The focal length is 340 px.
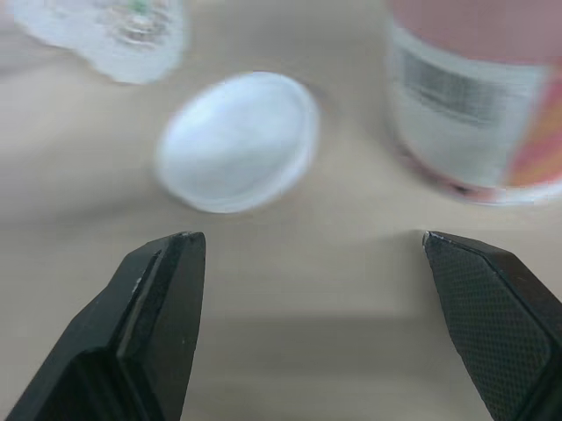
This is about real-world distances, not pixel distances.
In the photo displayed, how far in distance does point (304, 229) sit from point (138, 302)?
0.205 feet

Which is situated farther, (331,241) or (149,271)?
(331,241)

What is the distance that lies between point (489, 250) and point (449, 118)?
0.107ft

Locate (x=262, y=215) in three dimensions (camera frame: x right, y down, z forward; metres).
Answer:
(-0.007, 0.001, 0.123)

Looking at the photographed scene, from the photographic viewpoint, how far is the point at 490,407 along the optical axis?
70mm

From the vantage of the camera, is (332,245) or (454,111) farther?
(332,245)

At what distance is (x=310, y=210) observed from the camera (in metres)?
0.117

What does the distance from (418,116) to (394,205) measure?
29 mm

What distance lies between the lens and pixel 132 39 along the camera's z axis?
19.0 cm

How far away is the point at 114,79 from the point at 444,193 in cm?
17.1

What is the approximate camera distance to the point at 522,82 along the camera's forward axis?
0.222 ft

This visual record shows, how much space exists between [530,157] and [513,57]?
29mm

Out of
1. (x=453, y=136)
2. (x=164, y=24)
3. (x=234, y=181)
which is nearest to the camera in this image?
(x=453, y=136)

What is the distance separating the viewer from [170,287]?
69 mm

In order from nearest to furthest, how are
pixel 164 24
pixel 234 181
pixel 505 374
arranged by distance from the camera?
1. pixel 505 374
2. pixel 234 181
3. pixel 164 24

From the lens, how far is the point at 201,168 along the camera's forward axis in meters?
0.127

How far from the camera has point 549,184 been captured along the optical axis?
3.62 inches

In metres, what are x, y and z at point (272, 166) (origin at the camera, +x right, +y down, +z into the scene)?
(-0.003, -0.015, 0.117)

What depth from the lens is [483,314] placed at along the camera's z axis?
7.2 centimetres

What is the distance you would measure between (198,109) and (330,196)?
65 millimetres

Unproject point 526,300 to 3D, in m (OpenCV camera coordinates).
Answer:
(0.044, 0.016, 0.062)

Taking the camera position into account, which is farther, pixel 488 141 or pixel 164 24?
pixel 164 24

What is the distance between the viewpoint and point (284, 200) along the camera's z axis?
0.399ft
